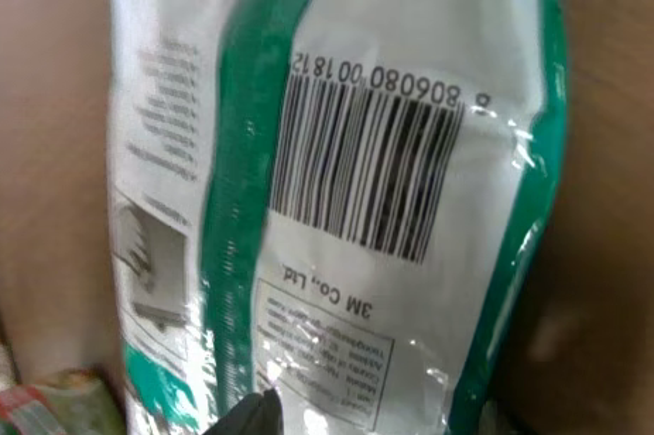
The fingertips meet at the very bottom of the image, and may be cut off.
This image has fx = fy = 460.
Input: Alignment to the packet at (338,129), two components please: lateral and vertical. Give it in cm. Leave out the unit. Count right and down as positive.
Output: [-0.6, -5.6]
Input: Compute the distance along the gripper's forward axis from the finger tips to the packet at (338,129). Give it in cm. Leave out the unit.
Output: 1.8
